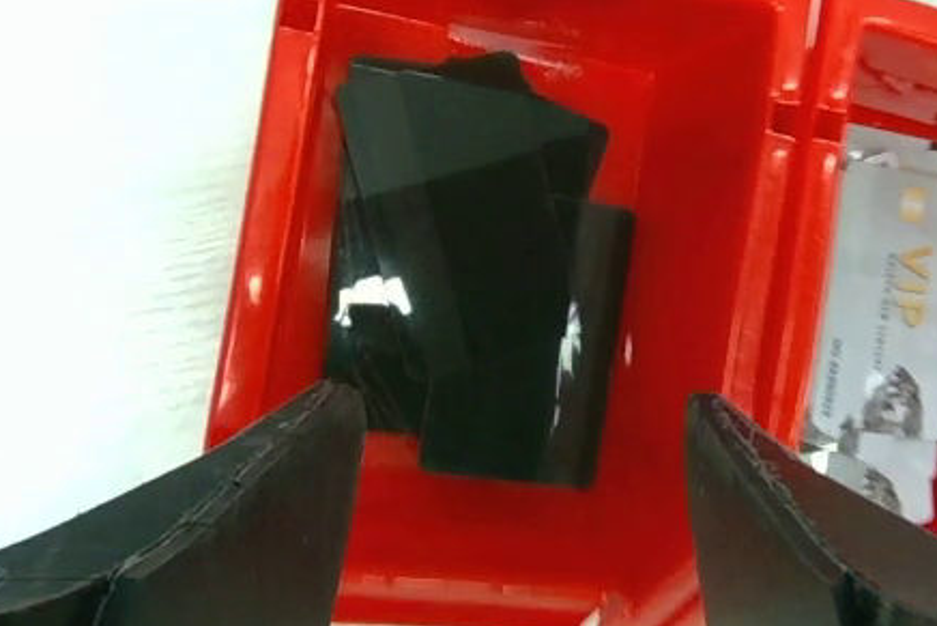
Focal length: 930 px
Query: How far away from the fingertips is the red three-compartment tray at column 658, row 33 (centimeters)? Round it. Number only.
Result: 14
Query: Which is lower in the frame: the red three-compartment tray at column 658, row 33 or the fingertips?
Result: the fingertips
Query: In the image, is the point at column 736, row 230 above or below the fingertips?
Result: above
